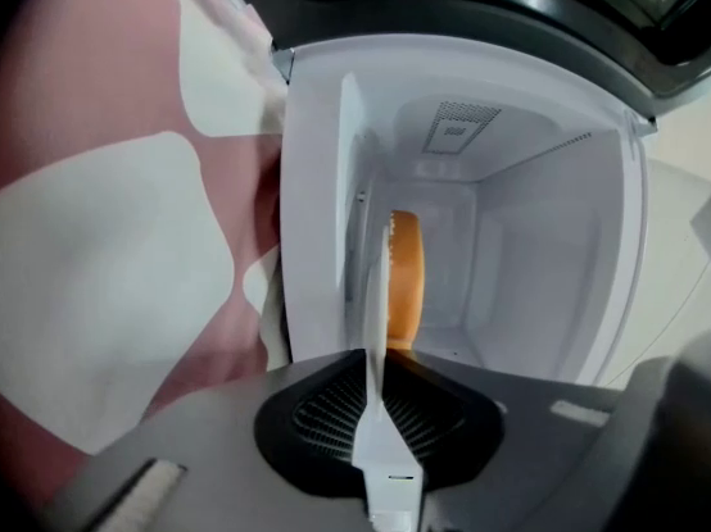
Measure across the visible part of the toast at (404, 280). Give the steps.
Physical size ≈ 2.1 cm
Opposite edges: (389, 280), (424, 281)
Size in pixels = √((424 − 389)² + (281 − 280)²) = 35 px
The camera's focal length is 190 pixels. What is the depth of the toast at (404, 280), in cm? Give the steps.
Depth = focal length × physical size / size in pixels = 190 × 2.1 / 35 = 11.4 cm
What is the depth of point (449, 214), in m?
0.317
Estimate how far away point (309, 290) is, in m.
0.092
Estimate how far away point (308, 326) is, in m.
0.096
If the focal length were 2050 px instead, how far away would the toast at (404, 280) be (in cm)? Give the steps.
Depth = focal length × physical size / size in pixels = 2050 × 2.1 / 35 = 123.0 cm
